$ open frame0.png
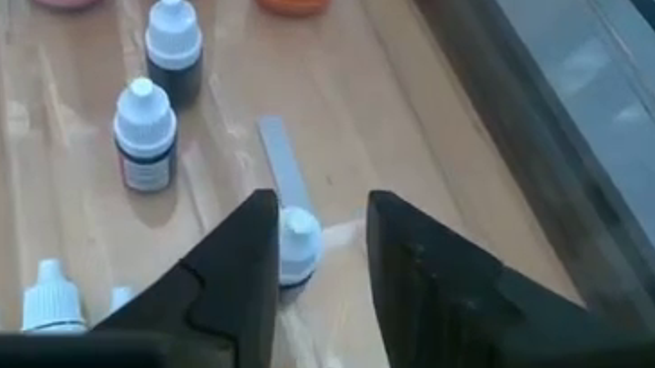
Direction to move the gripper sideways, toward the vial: left.
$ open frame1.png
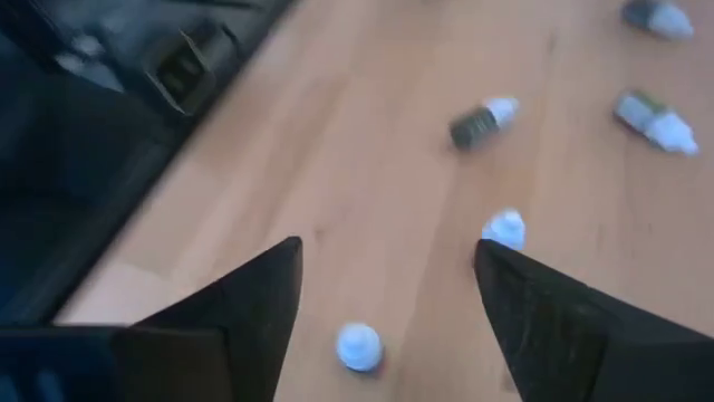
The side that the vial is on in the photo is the right.
